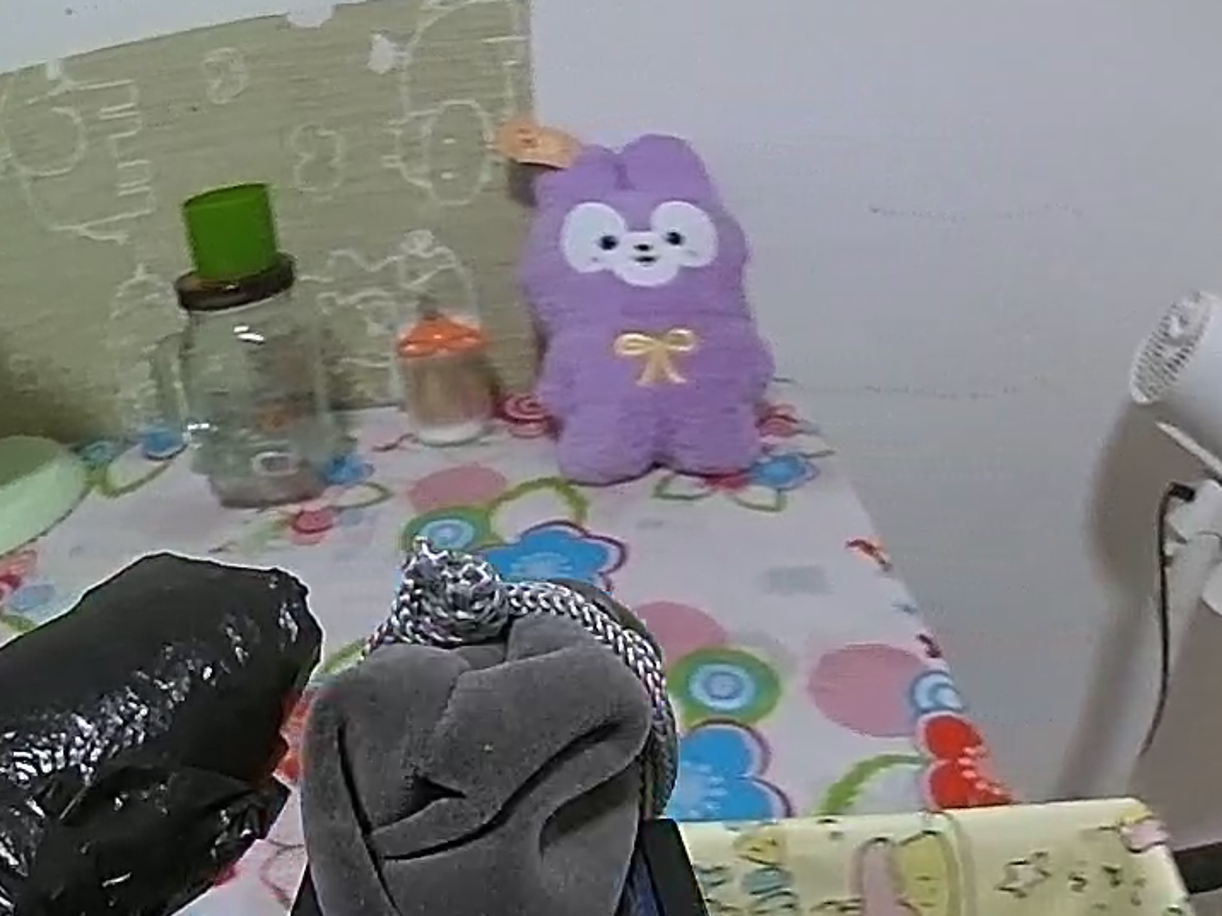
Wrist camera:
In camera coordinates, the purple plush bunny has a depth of 57.8 centimetres.
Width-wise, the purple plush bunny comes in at 12.2 centimetres.
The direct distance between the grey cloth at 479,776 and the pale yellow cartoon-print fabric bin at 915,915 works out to 19.9 centimetres.
